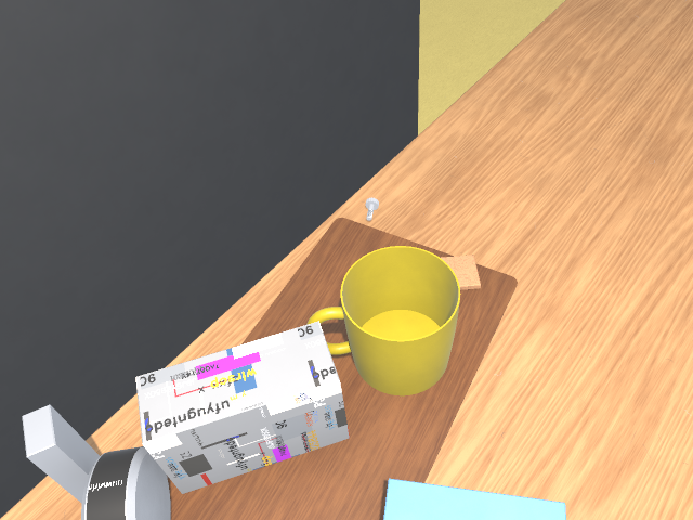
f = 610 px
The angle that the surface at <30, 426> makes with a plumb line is 90 degrees.
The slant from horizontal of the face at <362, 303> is 87 degrees.
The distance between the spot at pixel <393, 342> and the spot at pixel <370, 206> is 238 mm.
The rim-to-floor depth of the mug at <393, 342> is 84 mm.
